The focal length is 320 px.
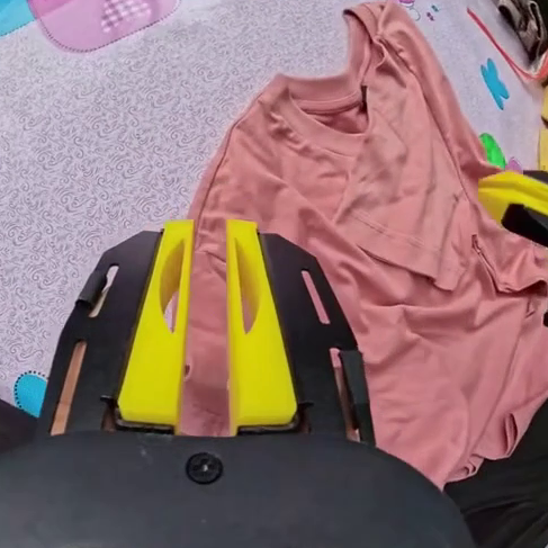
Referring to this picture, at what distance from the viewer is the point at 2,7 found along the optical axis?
0.149 metres

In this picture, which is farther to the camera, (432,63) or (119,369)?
(432,63)

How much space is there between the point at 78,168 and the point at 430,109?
392 millimetres

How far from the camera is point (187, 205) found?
238mm

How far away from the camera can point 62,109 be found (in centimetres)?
19.1

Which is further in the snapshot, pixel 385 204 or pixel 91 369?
pixel 385 204

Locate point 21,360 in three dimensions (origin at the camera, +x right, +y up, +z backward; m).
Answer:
(-0.194, -0.078, -0.195)

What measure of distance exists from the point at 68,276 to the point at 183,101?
6.80 inches

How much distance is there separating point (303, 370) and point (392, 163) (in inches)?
11.56

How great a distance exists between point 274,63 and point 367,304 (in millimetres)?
246

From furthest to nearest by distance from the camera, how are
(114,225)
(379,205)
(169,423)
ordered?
(379,205) → (114,225) → (169,423)

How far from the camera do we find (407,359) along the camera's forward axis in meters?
0.335

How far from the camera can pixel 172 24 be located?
0.719ft

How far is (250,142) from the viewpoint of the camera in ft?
0.821

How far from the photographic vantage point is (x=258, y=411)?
0.225ft

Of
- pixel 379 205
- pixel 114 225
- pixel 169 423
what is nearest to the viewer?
pixel 169 423

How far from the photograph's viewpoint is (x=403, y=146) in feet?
1.041

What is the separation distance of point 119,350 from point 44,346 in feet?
0.640

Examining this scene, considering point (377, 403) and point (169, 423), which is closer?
point (169, 423)

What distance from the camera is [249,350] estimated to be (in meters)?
0.080

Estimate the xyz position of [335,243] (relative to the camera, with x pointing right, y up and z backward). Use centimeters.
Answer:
(5.6, 2.6, -28.7)

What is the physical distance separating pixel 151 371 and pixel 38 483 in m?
0.035

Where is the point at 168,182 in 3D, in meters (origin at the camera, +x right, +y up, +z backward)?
(-0.082, 0.071, -0.231)
